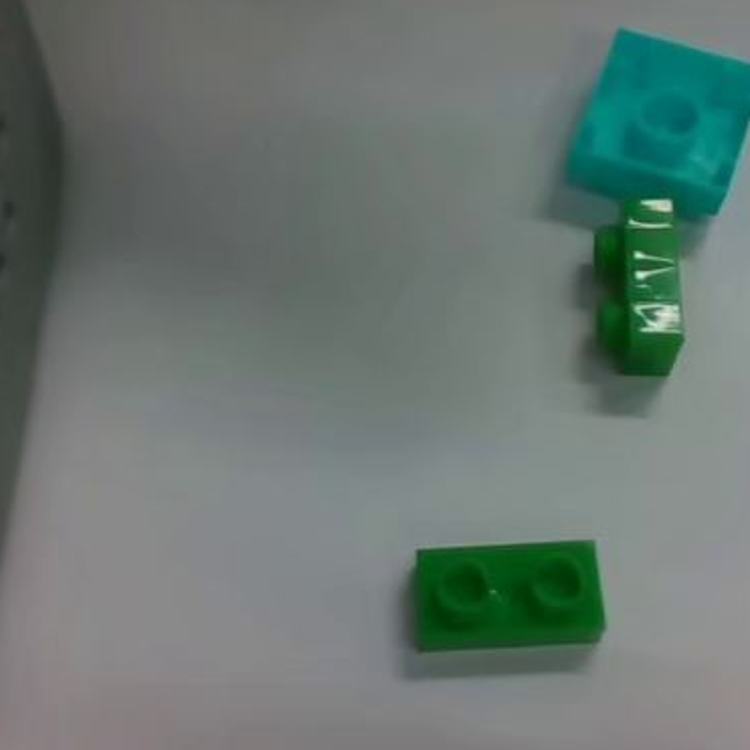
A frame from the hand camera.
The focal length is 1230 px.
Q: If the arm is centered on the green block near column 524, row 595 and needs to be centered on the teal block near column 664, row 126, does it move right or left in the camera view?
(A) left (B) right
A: B
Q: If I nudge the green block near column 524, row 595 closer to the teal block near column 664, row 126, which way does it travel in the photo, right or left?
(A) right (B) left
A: A
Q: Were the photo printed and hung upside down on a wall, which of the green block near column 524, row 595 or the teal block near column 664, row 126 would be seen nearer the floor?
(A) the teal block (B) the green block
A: A
